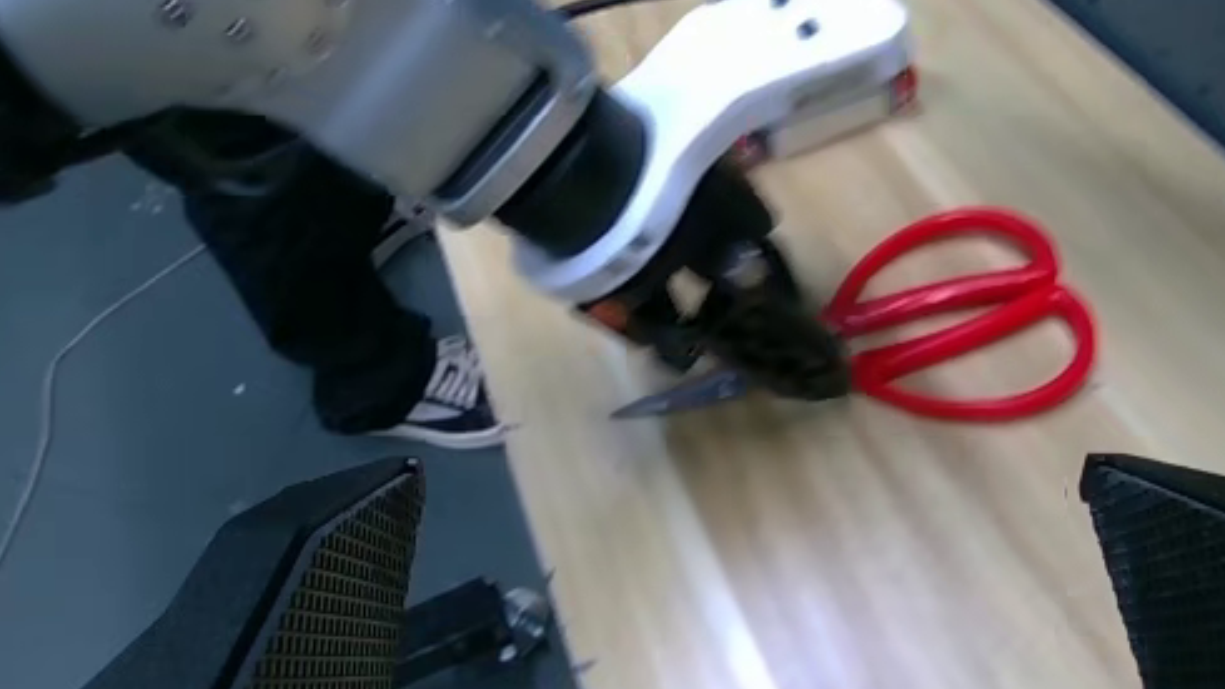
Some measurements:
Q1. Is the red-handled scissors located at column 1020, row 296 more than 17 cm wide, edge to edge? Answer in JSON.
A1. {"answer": false}

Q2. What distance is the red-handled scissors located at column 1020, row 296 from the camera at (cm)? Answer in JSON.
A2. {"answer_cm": 33.4}

